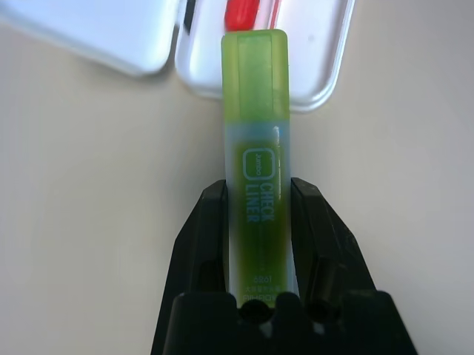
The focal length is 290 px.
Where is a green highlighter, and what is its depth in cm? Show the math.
Position in the image: (255, 83)
Opposite edges: (226, 169), (288, 167)
Apparent size = sqrt((288 - 226)^2 + (169 - 167)^2) = 62 px
Physical size: about 2.3 cm
Depth = focal length * physical size / apparent size = 290 * 2.3 / 62 = 10.8 cm
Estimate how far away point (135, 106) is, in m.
0.175
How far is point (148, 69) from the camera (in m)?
0.156
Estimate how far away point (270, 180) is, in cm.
10.6
